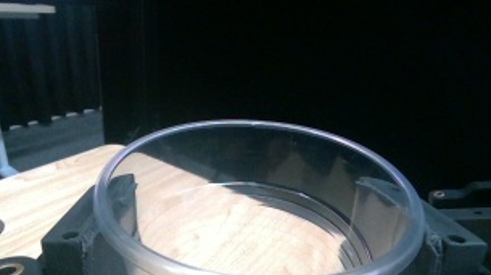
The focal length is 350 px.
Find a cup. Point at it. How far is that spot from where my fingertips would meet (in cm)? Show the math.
Where the fingertips would meet: pixel (242, 213), depth ≈ 11.4 cm
Cup: pixel (279, 213), depth ≈ 14.2 cm
Ahead = object depth − fingertip depth = 14.2 − 11.4 = 2.8 cm
Right of the fingertips ≈ 1.7 cm
Down from the fingertips ≈ 0.2 cm
Distance = √(ahead² + right² + down²) = √(2.8² + 1.7² + 0.2²) = 3.3 cm
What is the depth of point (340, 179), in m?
0.11
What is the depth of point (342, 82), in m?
0.84
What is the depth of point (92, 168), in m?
0.48
